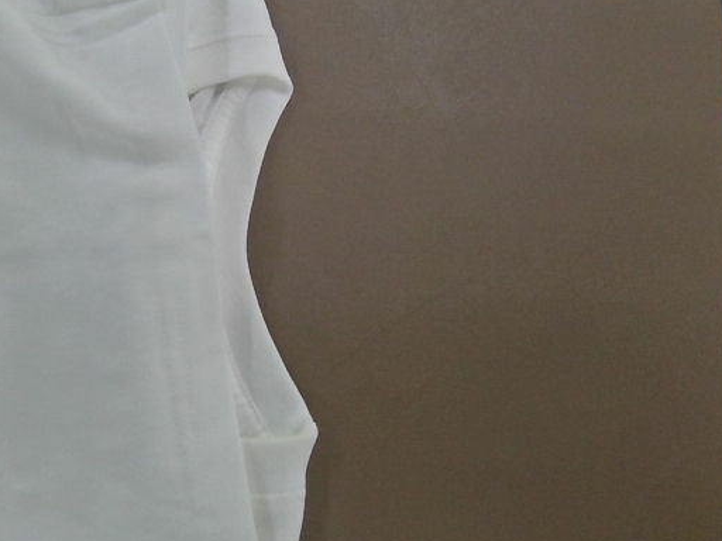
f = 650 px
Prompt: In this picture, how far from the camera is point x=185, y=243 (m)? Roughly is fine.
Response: 0.26m.

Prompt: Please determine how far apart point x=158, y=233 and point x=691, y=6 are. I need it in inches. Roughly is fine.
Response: 11in.

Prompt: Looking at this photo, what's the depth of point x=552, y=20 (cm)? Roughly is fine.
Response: 31cm.

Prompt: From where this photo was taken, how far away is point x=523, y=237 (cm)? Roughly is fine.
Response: 29cm.

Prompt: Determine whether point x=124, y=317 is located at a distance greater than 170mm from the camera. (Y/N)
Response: Y.

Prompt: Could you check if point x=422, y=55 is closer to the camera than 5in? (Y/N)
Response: N.

